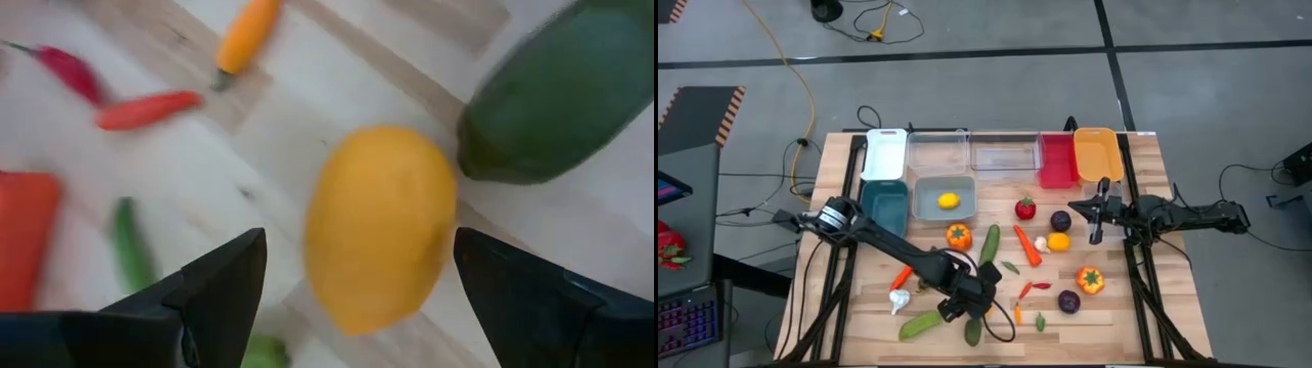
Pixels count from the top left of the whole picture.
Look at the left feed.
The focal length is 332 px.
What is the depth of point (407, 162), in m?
0.114
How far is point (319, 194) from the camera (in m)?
0.128
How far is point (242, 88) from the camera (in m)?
0.172
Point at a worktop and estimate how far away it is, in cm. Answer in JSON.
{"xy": [306, 121], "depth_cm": 16.5}
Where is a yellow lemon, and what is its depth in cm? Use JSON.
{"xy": [380, 227], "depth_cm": 11.5}
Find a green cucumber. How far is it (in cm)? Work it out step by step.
Position in the image: (562, 97)
Edge pixels: (520, 41), (606, 143)
Span in the image = √((606 − 520)² + (143 − 41)²) = 133 px
Actual span ≈ 4.3 cm
Depth = focal length × actual span ÷ span in the image = 332 × 4.3 ÷ 133 = 10.7 cm
